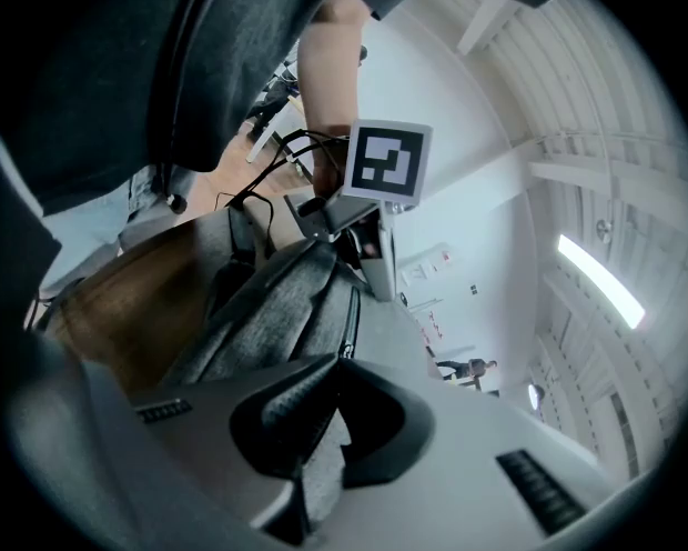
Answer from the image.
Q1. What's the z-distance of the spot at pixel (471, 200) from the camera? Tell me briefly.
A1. From where the picture was taken, the spot at pixel (471, 200) is about 1630 mm away.

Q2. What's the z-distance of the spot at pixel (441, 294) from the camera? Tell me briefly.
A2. From where the picture was taken, the spot at pixel (441, 294) is about 2661 mm away.

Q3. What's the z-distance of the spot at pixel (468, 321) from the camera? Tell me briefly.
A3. From where the picture was taken, the spot at pixel (468, 321) is about 2800 mm away.

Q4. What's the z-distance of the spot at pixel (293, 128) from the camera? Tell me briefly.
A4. From where the picture was taken, the spot at pixel (293, 128) is about 1956 mm away.

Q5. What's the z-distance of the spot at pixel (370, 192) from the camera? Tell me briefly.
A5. From where the picture was taken, the spot at pixel (370, 192) is about 135 mm away.

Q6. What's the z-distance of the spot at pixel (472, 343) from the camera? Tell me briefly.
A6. From where the picture was taken, the spot at pixel (472, 343) is about 3082 mm away.

